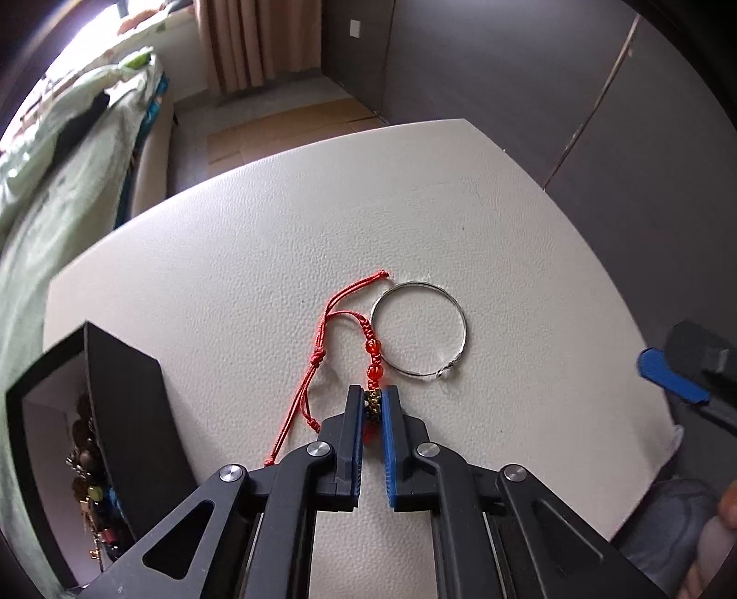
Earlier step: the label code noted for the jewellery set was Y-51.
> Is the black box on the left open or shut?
It is open.
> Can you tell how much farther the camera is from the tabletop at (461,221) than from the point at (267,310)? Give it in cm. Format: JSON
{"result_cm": 3.0}
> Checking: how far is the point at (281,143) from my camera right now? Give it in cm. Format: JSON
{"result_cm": 83.2}
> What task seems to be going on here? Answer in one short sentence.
The gripper seems to be picking up a red cord bracelet from the pale surface.
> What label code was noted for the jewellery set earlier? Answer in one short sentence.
The label code noted was Y-51.
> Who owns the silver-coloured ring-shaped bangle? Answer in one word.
Unknown
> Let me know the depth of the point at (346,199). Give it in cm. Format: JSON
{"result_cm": 16.7}
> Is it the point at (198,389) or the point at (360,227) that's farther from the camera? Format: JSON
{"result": "point at (360,227)"}
